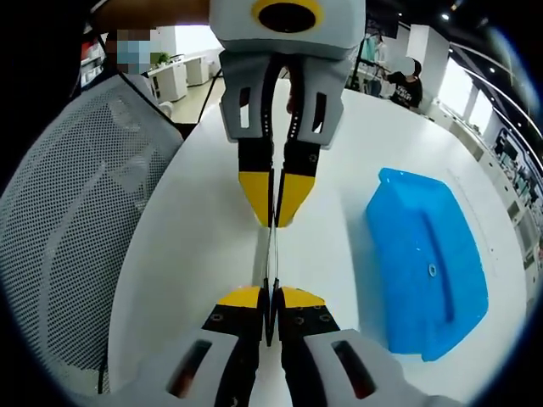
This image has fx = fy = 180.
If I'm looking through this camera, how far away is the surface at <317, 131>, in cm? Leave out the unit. 10.6
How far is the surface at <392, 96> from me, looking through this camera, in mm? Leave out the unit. 1437
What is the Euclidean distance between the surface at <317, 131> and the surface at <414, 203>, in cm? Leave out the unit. 16.5
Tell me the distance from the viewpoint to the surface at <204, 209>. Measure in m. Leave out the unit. 0.169
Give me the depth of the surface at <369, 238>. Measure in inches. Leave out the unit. 6.2
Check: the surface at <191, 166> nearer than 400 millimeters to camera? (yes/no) Yes.
